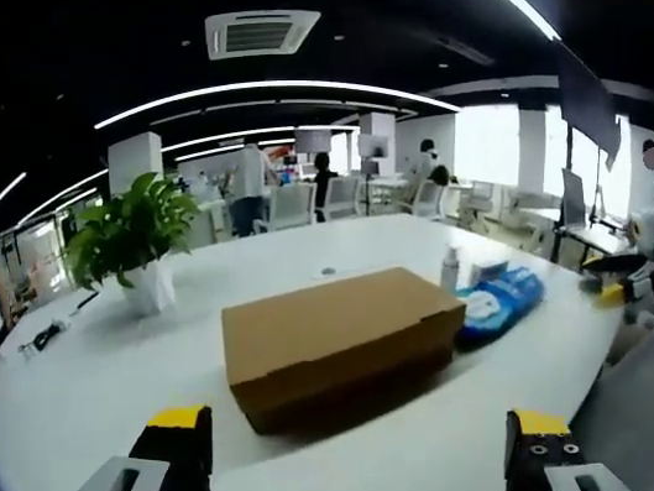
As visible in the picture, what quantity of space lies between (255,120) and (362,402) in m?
7.07

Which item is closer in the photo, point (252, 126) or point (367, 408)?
point (367, 408)

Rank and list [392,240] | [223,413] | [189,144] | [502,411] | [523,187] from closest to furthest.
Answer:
[502,411]
[223,413]
[392,240]
[523,187]
[189,144]

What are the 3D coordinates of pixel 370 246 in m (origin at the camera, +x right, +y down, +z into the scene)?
(0.143, 0.004, 0.857)

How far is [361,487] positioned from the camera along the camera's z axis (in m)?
0.16

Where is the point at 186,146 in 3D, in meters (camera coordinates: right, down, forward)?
(-3.794, -2.768, 5.925)

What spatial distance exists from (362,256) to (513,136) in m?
4.77

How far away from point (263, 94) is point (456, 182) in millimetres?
4151

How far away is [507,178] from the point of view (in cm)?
387.6

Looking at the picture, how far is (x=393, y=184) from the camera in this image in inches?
137.29

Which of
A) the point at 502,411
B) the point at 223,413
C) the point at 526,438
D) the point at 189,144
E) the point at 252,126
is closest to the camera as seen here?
the point at 526,438

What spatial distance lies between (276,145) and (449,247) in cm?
704.1

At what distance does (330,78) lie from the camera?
13.948 feet

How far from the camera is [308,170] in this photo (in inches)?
141.86

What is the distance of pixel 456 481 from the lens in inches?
5.78

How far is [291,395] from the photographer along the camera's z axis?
0.765 ft

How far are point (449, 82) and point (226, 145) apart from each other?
216.67 inches

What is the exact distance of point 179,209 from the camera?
61.6cm

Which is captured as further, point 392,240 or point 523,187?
point 523,187

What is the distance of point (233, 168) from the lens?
275.1 cm

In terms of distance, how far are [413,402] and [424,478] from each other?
10.5cm

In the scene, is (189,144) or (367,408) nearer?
(367,408)

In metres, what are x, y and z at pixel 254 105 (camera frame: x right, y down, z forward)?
(-1.652, -3.097, 4.993)
